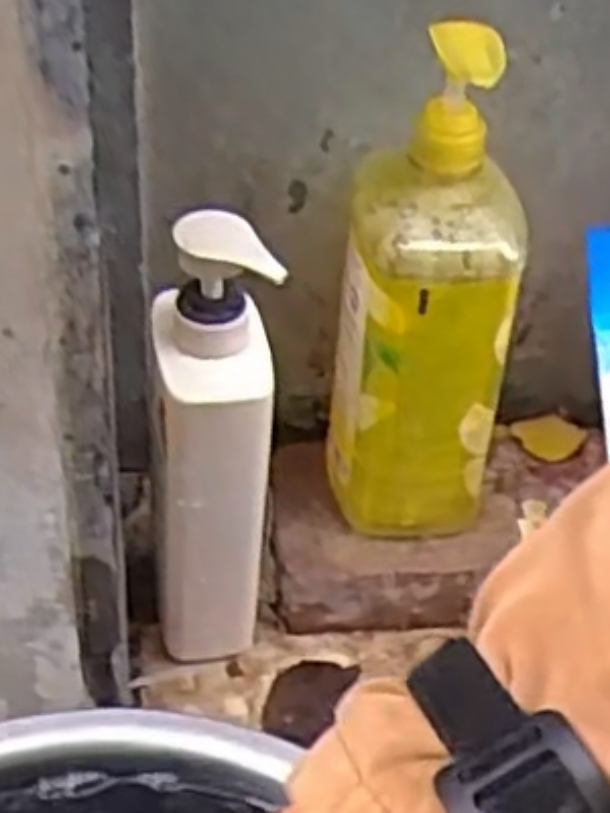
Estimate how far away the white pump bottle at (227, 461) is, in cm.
63.5
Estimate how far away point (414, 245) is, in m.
0.612
